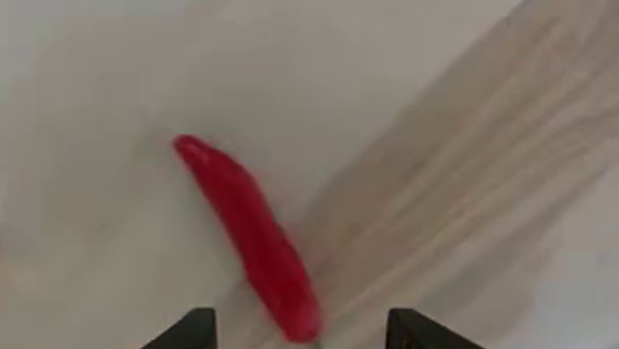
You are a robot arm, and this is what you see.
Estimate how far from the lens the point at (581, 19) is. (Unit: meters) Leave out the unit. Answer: 0.152
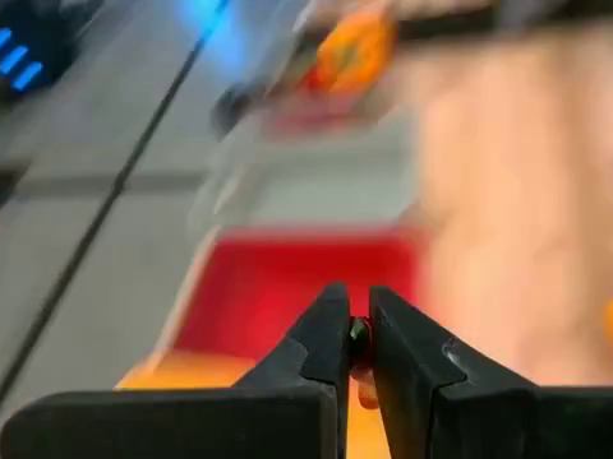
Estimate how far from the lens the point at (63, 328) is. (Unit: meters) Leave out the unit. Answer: 1.567
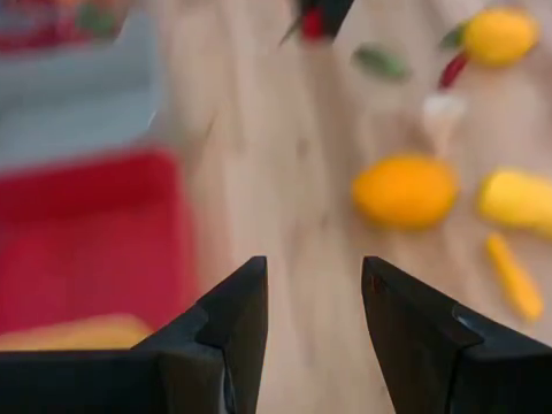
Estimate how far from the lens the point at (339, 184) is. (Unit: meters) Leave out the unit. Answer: 0.324
